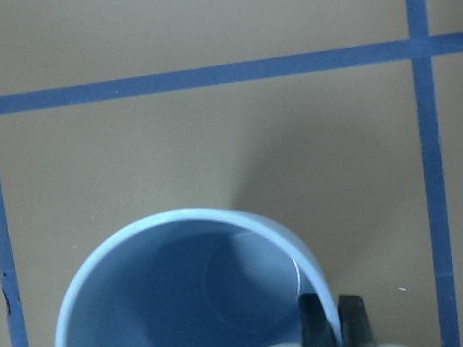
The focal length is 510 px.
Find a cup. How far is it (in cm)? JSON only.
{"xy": [190, 288], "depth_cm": 24.5}
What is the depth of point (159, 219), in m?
0.17
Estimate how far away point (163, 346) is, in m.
0.21
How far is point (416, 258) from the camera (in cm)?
26.6
